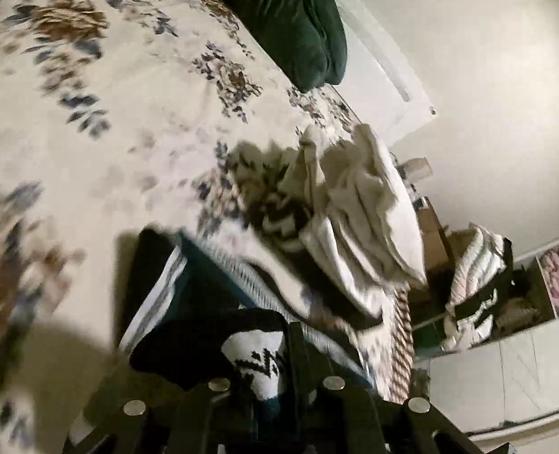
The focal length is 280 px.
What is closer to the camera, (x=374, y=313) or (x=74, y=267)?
(x=74, y=267)

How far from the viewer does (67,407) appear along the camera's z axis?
137 mm

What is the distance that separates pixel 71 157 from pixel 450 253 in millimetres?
2360

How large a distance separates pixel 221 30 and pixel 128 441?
0.84m

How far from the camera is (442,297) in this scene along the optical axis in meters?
1.77

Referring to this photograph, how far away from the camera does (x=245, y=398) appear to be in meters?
0.07

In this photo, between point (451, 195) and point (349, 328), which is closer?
point (349, 328)

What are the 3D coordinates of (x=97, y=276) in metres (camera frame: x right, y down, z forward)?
(-0.167, 0.042, 0.210)

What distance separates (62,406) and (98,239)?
0.521 feet

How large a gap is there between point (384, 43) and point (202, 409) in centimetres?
176.7

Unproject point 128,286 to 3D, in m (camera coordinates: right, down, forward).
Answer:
(-0.144, 0.054, 0.230)

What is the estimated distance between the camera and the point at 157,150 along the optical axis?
12.54 inches

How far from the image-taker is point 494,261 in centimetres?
150.6

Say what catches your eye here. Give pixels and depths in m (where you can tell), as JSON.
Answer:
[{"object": "floral bedspread", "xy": [90, 132], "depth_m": 0.250}, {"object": "dark green pillow", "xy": [293, 15]}]

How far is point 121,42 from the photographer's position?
32.4 centimetres

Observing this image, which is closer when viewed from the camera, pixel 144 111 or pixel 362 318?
pixel 144 111

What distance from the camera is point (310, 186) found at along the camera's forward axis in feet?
1.24

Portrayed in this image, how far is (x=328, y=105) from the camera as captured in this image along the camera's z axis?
3.534 feet
